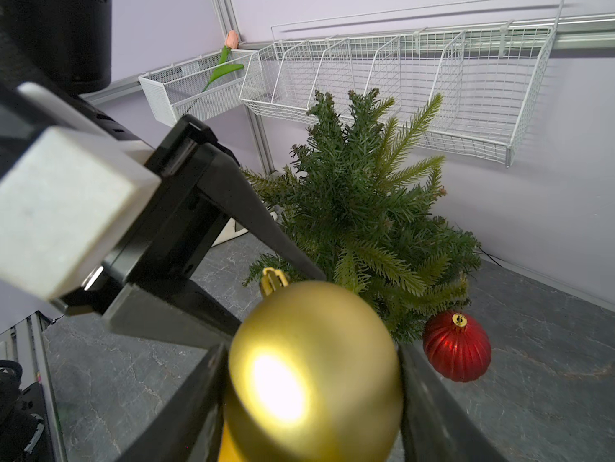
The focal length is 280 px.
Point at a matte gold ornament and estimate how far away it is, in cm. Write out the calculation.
Position in the image: (312, 373)
Opposite edges: (228, 363), (400, 378)
Size in pixels = √((400 − 228)² + (378 − 363)²) = 173 px
Actual size ≈ 4.8 cm
Depth = focal length × actual size / size in pixels = 280 × 4.8 / 173 = 7.8 cm
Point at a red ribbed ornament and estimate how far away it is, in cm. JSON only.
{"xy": [456, 347], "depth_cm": 24.0}
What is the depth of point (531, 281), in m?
0.520
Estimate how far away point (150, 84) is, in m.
0.643
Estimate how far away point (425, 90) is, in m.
0.500
